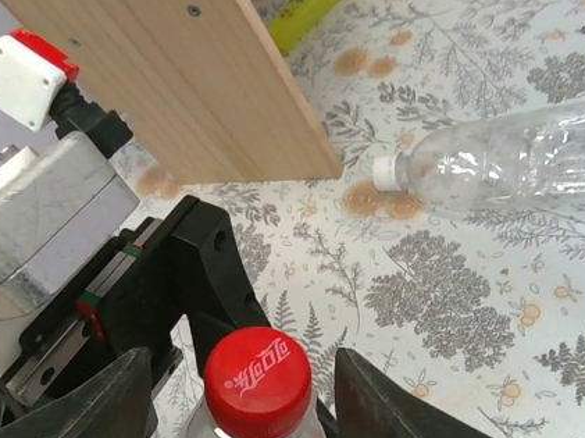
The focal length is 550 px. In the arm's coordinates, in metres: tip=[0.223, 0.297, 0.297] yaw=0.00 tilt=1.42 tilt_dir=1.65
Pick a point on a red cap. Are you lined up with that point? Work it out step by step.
Red cap: at (259, 365)
Where the gripper would land if it went straight down: (241, 362)
Offset right in the picture ~ 0.004 m
Offset up in the picture ~ -0.001 m
Picture right, in the arm's axes = (cos(yaw), sin(yaw)) = (cos(0.00), sin(0.00)) = (1.000, 0.000)
Picture up, in the arm's axes = (-sin(yaw), cos(yaw)) = (0.000, 1.000)
Move = offset right * picture right + offset up * picture up = 0.004 * (1.000, 0.000) + (-0.001) * (0.000, 1.000) = (0.004, -0.001) m
New position = tip + move = (0.223, 0.297) + (0.004, -0.001) = (0.227, 0.296) m
Distance to move = sqrt(0.004**2 + (-0.001)**2) = 0.004 m
Lined up (within 0.02 m)? 0.004 < 0.02, so yes
